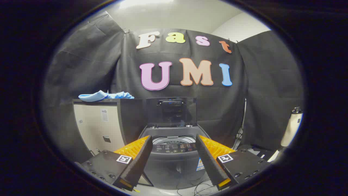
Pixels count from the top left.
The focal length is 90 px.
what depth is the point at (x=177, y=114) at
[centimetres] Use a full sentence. Measured from the camera, the point at (x=177, y=114) is 59.4 cm away.
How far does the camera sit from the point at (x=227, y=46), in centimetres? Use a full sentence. The camera sees the point at (x=227, y=46) at a depth of 83.2 cm.
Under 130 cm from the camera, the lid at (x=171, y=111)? Yes
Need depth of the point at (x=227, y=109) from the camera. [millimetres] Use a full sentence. The estimated depth of the point at (x=227, y=109) from the camera is 844 mm.
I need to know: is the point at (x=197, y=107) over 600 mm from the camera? Yes
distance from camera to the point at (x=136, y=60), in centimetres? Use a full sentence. From the viewpoint of this photo, the point at (x=136, y=60) is 73.2 cm away.
